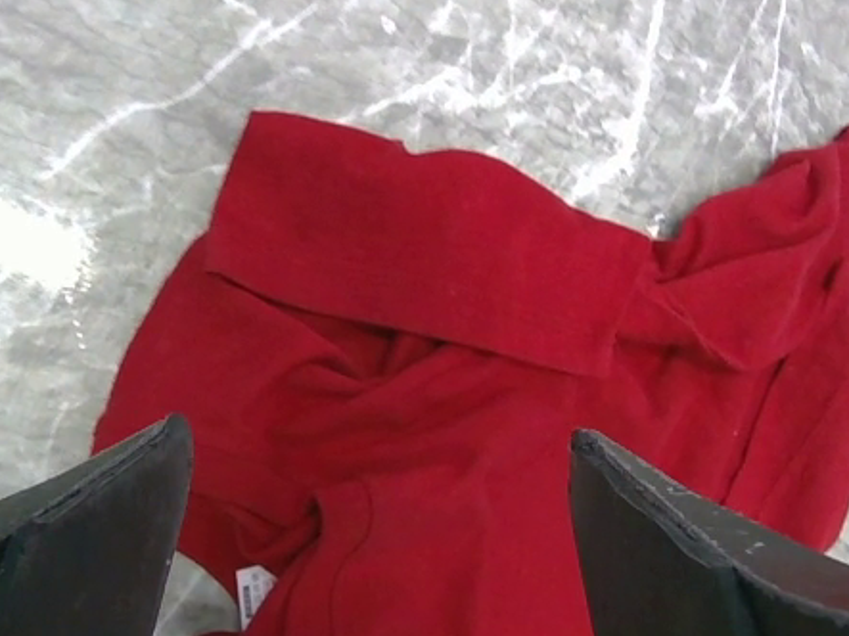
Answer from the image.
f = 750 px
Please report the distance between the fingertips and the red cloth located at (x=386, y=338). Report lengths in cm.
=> About 16.9 centimetres
